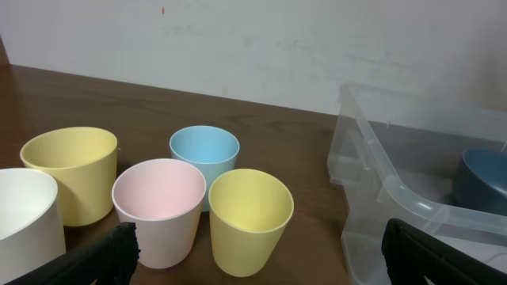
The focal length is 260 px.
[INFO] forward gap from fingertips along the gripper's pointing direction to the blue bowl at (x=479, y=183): 8.1 in
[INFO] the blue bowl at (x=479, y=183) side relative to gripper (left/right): right
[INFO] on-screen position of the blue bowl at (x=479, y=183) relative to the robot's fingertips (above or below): above
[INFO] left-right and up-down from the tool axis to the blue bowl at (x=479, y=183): right: 11.5 in and down: 4.7 in
